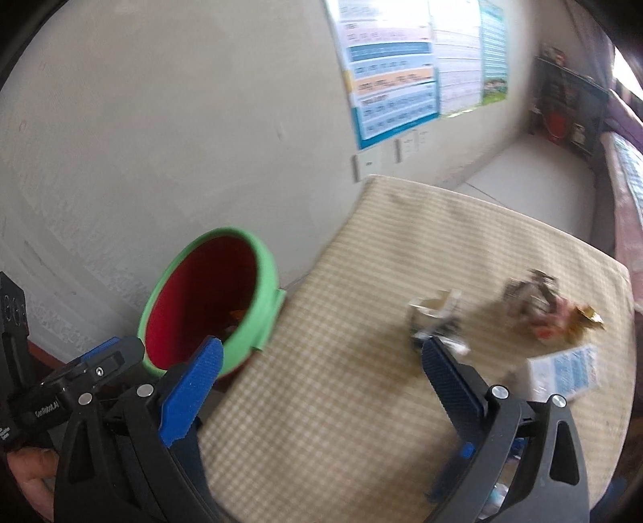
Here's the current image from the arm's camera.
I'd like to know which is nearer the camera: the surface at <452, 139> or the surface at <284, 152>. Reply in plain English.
Looking at the surface at <452, 139> and the surface at <284, 152>, what sits nearer the lens is the surface at <284, 152>.
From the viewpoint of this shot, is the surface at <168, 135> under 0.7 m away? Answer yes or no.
Yes.
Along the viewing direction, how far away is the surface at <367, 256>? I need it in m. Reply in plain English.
From the viewpoint of this photo, the surface at <367, 256> is 0.314 m away.
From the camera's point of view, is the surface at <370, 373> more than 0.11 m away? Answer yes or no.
Yes.
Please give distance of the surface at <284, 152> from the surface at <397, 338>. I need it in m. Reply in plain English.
From the surface at <284, 152> to the surface at <397, 338> it is 0.445 m.
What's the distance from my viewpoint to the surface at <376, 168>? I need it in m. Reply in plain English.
From the look of it, the surface at <376, 168> is 0.677 m from the camera.
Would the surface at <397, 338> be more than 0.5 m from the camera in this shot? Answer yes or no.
No.
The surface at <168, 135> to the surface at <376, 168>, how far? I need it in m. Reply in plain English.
The straight-line distance between the surface at <168, 135> and the surface at <376, 168> is 0.561 m.
